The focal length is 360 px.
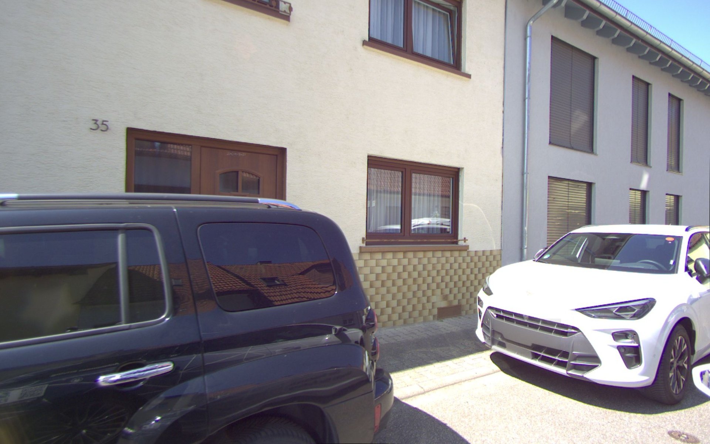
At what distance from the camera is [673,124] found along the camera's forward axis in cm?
1136

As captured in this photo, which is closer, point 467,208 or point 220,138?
point 220,138

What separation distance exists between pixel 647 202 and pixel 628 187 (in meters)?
1.04

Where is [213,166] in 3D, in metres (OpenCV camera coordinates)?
(-1.74, -0.67, 4.38)

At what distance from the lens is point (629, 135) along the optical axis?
32.6 ft

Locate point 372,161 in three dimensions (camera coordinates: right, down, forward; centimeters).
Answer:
(23, -92, 552)

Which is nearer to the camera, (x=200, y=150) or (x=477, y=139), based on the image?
(x=200, y=150)

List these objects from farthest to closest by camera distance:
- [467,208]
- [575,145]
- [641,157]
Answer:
[641,157] > [575,145] > [467,208]

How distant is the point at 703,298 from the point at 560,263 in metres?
1.33

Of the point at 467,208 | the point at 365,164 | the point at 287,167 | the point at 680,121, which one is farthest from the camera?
the point at 680,121

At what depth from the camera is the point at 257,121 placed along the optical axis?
451 centimetres

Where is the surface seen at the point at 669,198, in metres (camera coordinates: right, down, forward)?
(9.65, -0.77, 11.26)

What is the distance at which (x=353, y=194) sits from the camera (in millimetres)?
5237

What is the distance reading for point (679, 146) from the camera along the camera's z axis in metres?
11.3

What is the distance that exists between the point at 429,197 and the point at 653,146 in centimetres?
818

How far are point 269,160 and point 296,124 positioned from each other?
1.89ft

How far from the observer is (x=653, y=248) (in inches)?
184

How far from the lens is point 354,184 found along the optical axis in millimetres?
5224

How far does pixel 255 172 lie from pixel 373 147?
175cm

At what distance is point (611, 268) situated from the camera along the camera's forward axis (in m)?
3.76

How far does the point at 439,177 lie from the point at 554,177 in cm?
301

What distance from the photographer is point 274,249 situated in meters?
1.84

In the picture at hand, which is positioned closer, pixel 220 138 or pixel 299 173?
pixel 220 138
